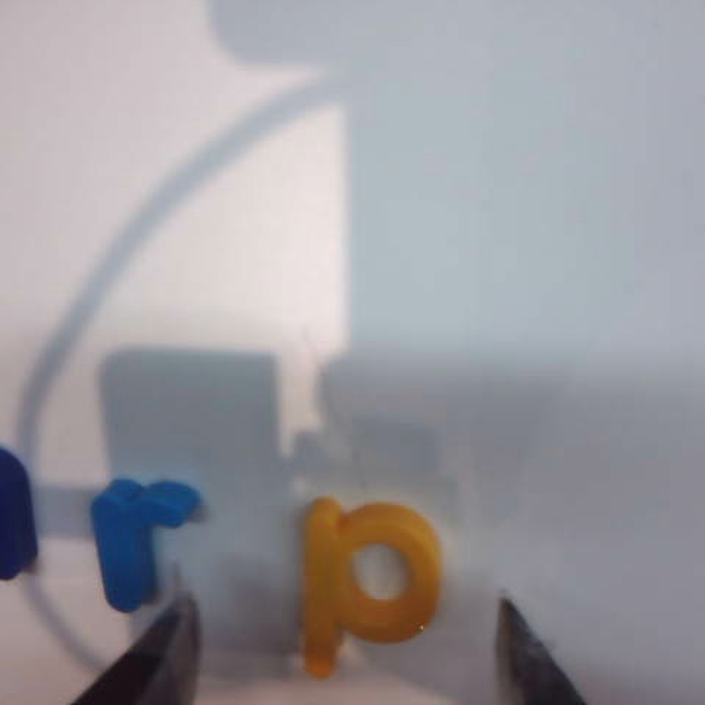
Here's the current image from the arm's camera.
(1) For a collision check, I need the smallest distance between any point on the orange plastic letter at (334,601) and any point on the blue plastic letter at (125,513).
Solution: 0.019 m
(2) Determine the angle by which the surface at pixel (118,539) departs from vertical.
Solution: 85°
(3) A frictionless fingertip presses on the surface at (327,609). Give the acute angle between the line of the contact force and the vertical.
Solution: 3°
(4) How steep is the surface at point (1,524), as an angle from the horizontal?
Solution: 10°
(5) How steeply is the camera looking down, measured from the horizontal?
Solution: 69°
